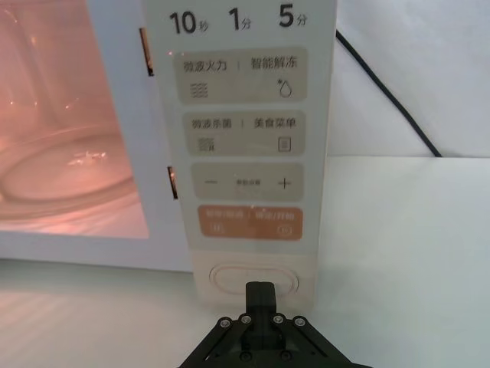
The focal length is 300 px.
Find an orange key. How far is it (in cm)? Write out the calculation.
Pixel: (250, 223)
Endpoints: (199, 220), (303, 224)
Size in the image = √((303 − 199)² + (224 − 220)²) = 104 px
True size ≈ 5.9 cm
Depth = focal length × true size / size in the image = 300 × 5.9 / 104 = 17.0 cm
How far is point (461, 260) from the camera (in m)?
0.255
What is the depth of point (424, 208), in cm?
32.5
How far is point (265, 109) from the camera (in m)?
0.137
